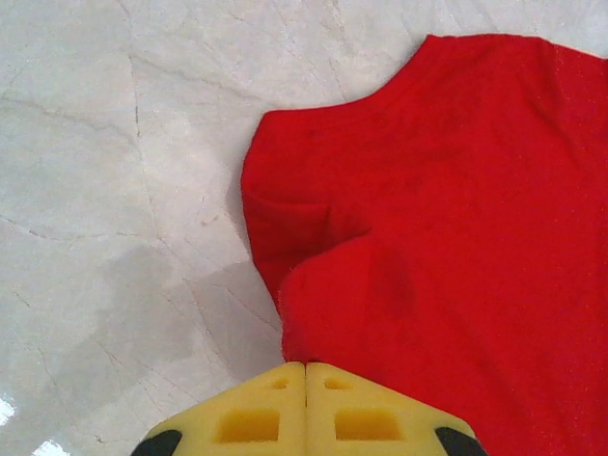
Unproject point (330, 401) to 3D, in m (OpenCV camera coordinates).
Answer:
(0.005, 0.031, 0.071)

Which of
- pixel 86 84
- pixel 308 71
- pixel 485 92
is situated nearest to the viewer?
pixel 86 84

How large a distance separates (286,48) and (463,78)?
0.481ft

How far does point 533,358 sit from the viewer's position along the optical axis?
0.324 meters

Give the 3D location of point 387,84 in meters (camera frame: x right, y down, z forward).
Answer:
(0.061, -0.105, 0.299)

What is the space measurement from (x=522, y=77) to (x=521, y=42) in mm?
30

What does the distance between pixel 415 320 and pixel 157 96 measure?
0.224 meters

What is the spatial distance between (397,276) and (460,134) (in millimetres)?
127

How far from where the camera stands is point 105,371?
8.55 inches

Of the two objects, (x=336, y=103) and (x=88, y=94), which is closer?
(x=88, y=94)

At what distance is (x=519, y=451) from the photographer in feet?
1.007

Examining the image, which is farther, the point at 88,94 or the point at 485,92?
the point at 485,92

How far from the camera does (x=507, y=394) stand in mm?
309

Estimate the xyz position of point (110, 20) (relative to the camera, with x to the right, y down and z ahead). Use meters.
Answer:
(-0.113, -0.121, 0.236)

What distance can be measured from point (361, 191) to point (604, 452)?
0.312 meters

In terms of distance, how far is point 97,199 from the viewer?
0.735 feet

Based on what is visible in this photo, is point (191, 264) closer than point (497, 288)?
Yes

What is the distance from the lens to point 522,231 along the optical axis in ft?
1.112

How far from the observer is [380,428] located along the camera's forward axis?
71mm

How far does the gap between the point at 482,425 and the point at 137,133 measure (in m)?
0.311

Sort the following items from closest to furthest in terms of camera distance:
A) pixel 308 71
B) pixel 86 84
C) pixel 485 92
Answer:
1. pixel 86 84
2. pixel 308 71
3. pixel 485 92

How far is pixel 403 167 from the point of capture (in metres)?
0.297

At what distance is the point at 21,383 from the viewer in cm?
20.3
